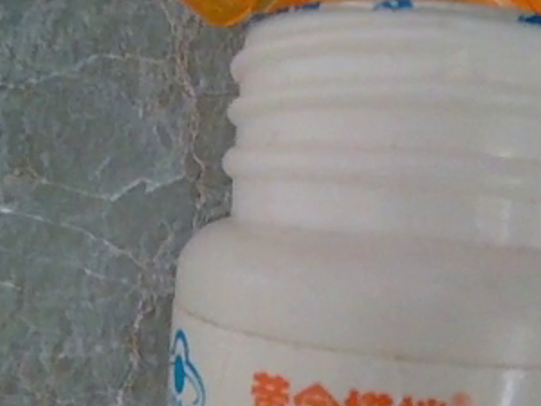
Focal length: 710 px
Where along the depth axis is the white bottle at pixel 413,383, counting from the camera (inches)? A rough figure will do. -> 2 in
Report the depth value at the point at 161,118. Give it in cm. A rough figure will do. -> 11 cm
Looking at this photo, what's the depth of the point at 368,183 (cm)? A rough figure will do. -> 6 cm
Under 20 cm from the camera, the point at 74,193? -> yes
